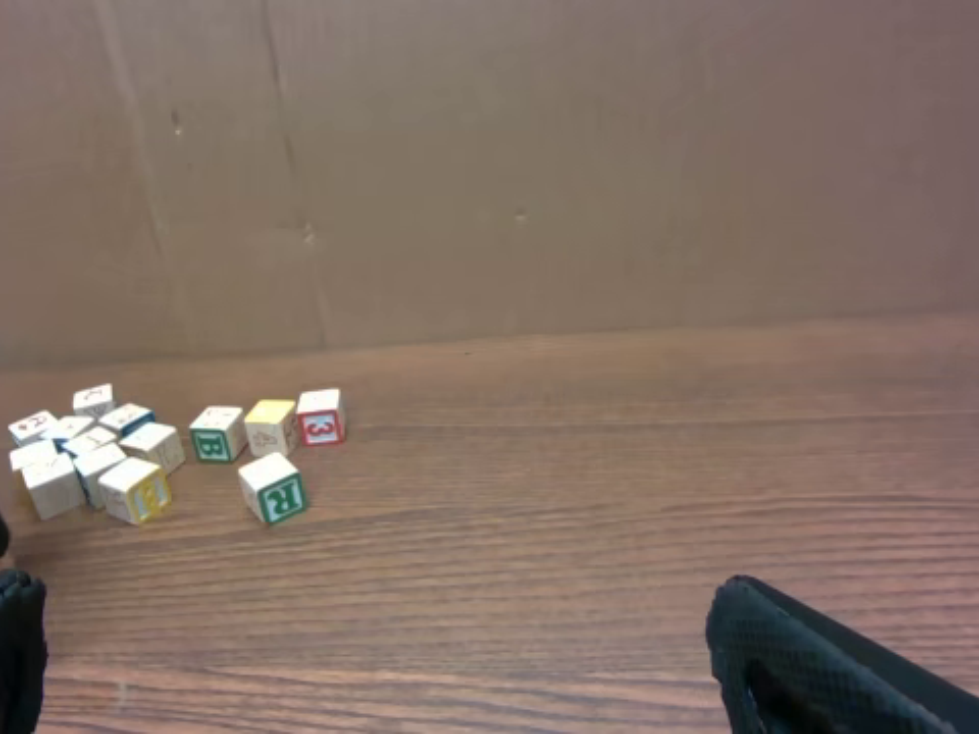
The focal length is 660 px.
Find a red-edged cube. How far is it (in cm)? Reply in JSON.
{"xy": [321, 410], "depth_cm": 48.1}
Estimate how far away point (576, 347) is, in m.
0.585
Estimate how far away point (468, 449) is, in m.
0.461
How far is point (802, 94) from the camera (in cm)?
50.9
